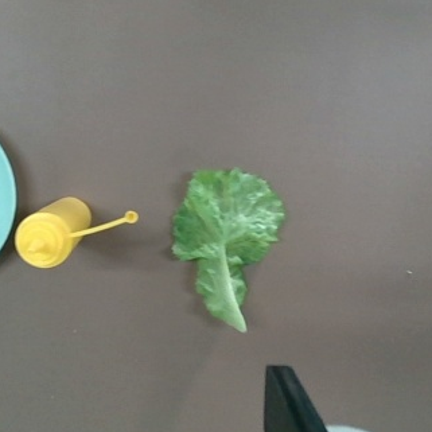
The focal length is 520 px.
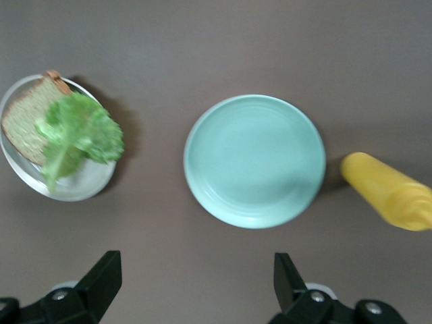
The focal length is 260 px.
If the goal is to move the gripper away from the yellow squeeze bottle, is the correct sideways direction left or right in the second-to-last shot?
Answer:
right
